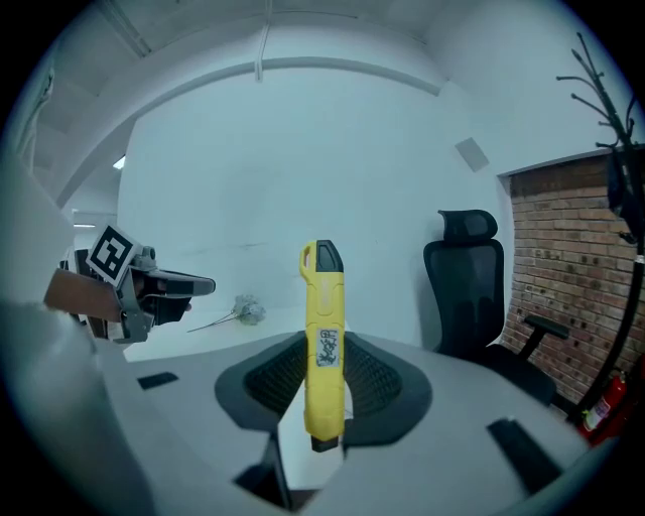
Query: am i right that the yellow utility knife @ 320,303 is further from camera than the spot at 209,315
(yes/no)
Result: No.
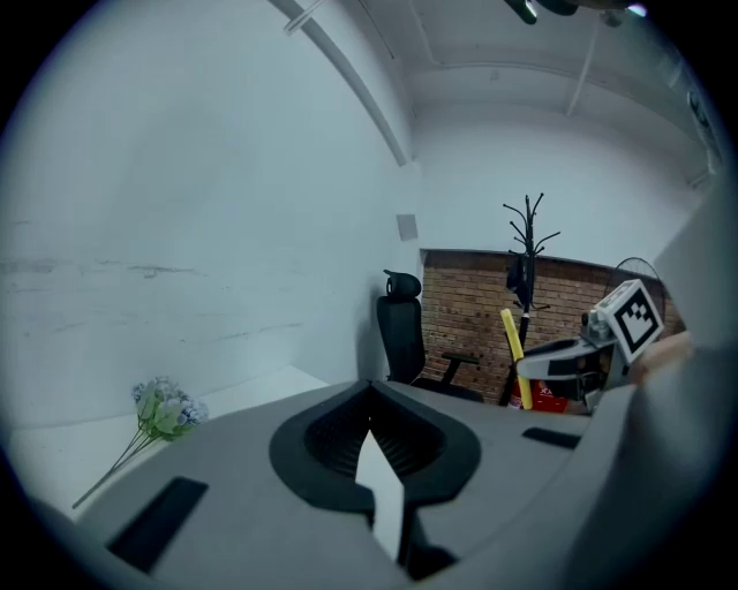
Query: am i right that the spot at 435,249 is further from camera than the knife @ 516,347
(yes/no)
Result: Yes.
